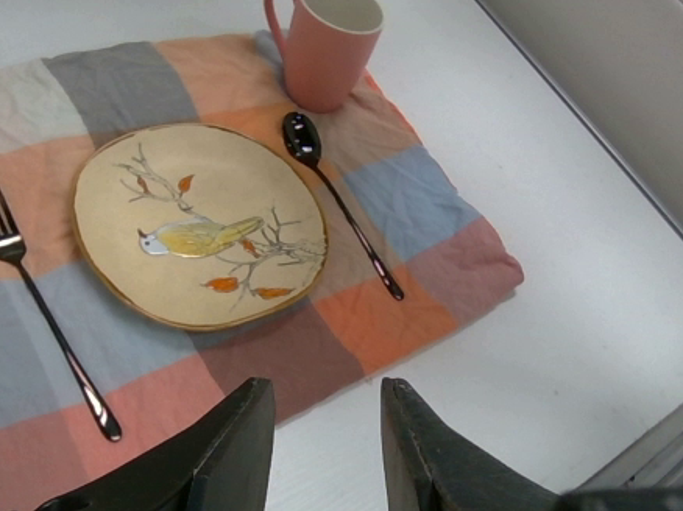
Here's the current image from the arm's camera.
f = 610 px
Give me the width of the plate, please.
approximately 19.0 centimetres
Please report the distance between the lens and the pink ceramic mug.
approximately 56.0 centimetres
